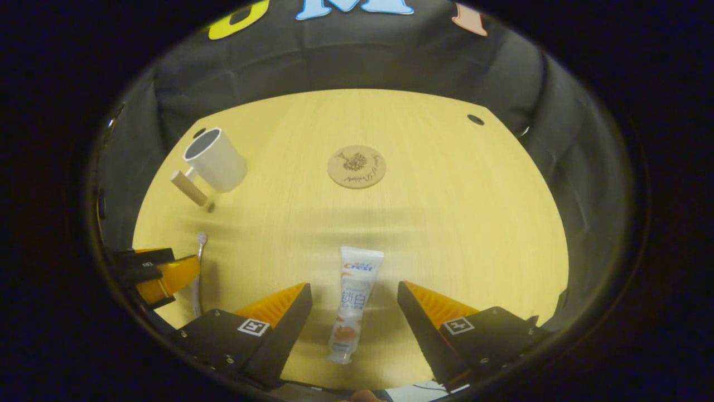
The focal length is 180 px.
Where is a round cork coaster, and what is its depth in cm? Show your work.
Position in the image: (355, 163)
Edge pixels: (327, 166), (385, 166)
Apparent size = 385 - 327 = 58 px
Real size ~ 9.8 cm
Depth = focal length * real size / apparent size = 180 * 9.8 / 58 = 30.4 cm
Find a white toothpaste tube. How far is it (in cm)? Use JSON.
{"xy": [360, 260], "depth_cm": 19.7}
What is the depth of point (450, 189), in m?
0.27
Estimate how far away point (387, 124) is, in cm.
35.7
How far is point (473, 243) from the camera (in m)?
0.22
